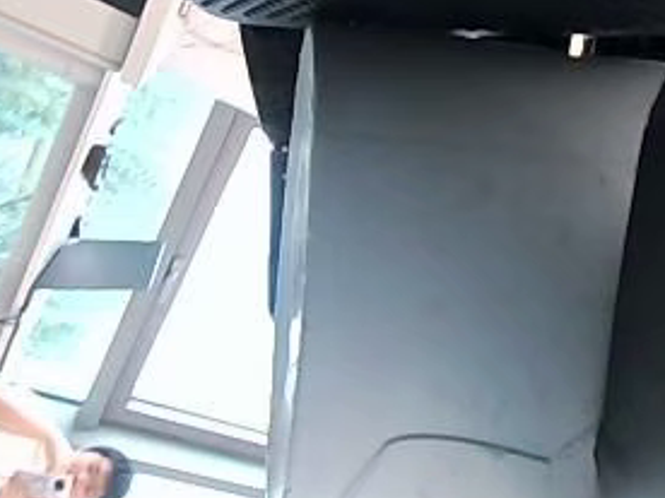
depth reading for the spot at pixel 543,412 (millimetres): 74
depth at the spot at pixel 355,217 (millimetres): 75
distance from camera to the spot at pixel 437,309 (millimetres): 74
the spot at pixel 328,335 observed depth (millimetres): 76
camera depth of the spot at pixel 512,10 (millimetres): 73
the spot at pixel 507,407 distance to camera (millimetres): 75
